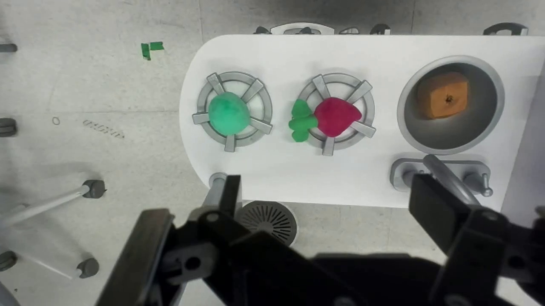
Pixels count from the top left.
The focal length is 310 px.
What distance is the spot at pixel (147, 221) from the camera at? [cm] Leave out the unit.
10.8
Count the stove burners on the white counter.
There are two stove burners on the white counter.
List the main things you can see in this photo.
A white toy kitchen counter with two grey burners, a round green object, a red vegetable-like toy with a green top, a grey sink with an orange-brown block in it, and a faucet.
Tell me how far into the scene the orange-brown block near (447, 95) sits, measured from the camera. [cm] Leave out the unit.
51.1
dist the round sink near (401, 106) to the spot at pixel (238, 92)? [cm] Leave out the unit.
27.4
The spot at pixel (431, 242) closer than 200 cm to the lens? True or false?
true
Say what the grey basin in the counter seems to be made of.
Metal or grey plastic
